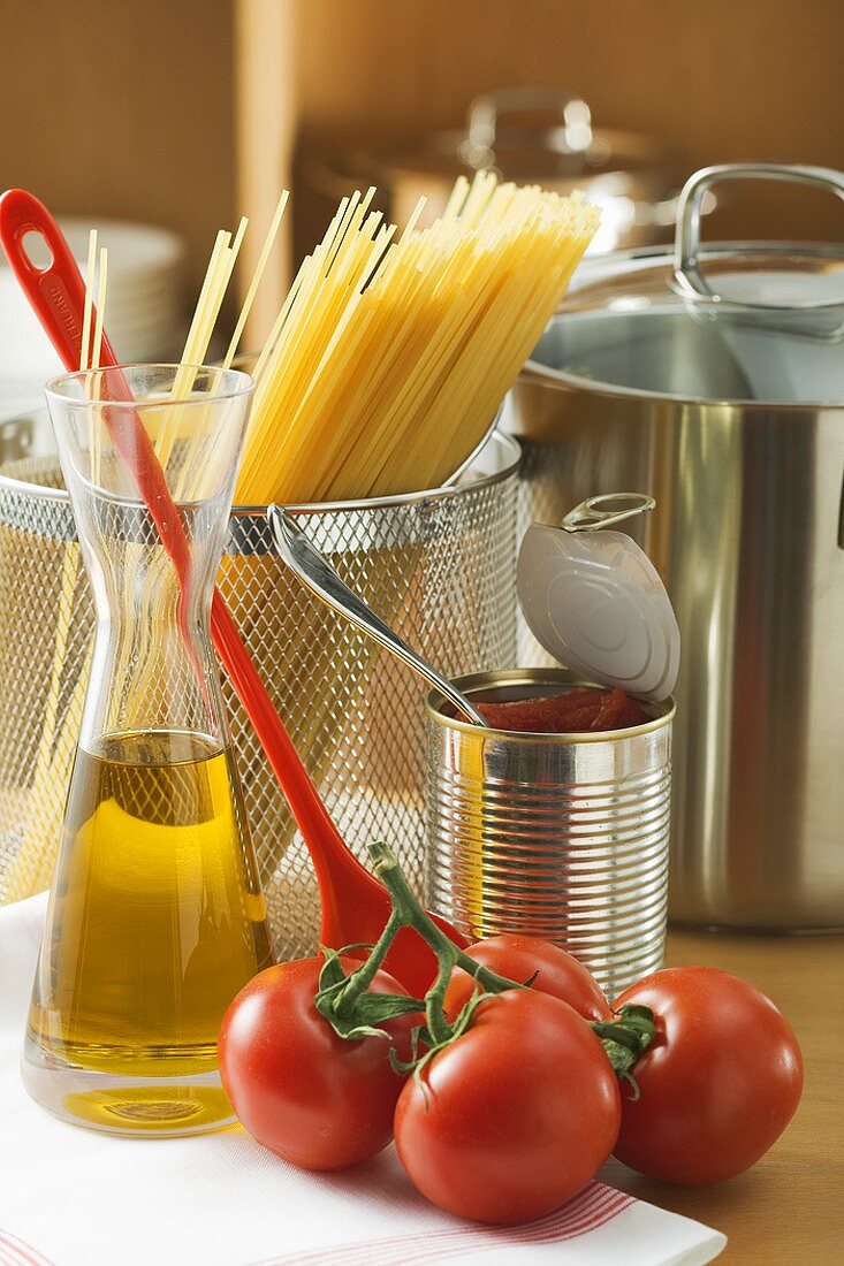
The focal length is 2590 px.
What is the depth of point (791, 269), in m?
1.003
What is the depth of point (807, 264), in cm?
100.9
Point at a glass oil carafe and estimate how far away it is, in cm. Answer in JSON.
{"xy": [150, 777], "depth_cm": 73.1}
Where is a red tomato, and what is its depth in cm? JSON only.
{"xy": [509, 1111], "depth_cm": 65.9}
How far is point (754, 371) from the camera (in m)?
0.945
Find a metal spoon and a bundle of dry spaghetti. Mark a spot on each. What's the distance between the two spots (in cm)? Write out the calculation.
Metal spoon: at (354, 604), depth ≈ 77.9 cm
Bundle of dry spaghetti: at (404, 343), depth ≈ 82.0 cm
Difference across the image ≈ 8.4 cm
Depth difference = 82.0 - 77.9 = 4.1 cm
Total distance = √(difference across the image² + depth difference²) = √(8.4² + 4.1²) = 9.3 cm
